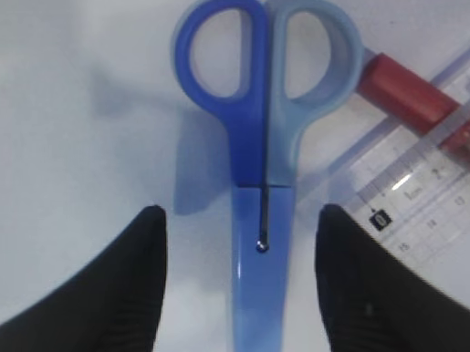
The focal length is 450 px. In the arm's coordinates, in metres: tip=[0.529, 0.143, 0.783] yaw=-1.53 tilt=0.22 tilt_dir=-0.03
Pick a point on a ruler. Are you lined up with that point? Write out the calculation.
Ruler: pixel (452, 179)
Where the gripper would land: (240, 225)
Gap right in the image ≈ 0.062 m
Gap up in the image ≈ 0.012 m
Image right, in the arm's axes = (cos(yaw), sin(yaw)) = (cos(-1.53), sin(-1.53)) = (0.041, -0.999)
Image up, in the arm's axes = (-sin(yaw), cos(yaw)) = (0.999, 0.041)
Move = gap right * image right + gap up * image up = 0.062 * (0.041, -0.999) + 0.012 * (0.999, 0.041) = (0.015, -0.061) m
New position = tip + move = (0.529, 0.143) + (0.015, -0.061) = (0.544, 0.082) m
Distance to move = sqrt(0.015^2 + (-0.061)^2) = 0.063 m
Lined up (within 0.02 m)? 0.063 >= 0.02, so no
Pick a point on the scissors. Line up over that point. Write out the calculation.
Scissors: pixel (262, 189)
Where the gripper would land: (240, 225)
Gap right in the image ≈ 0.006 m
Gap up in the image ≈ 0.011 m
Image right, in the arm's axes = (cos(yaw), sin(yaw)) = (cos(-1.53), sin(-1.53)) = (0.041, -0.999)
Image up, in the arm's axes = (-sin(yaw), cos(yaw)) = (0.999, 0.041)
Move = gap right * image right + gap up * image up = 0.006 * (0.041, -0.999) + 0.011 * (0.999, 0.041) = (0.011, -0.006) m
New position = tip + move = (0.529, 0.143) + (0.011, -0.006) = (0.540, 0.137) m
Distance to move = sqrt(0.011^2 + (-0.006)^2) = 0.013 m
Lined up to begin with (within 0.02 m)? 0.013 < 0.02, so yes
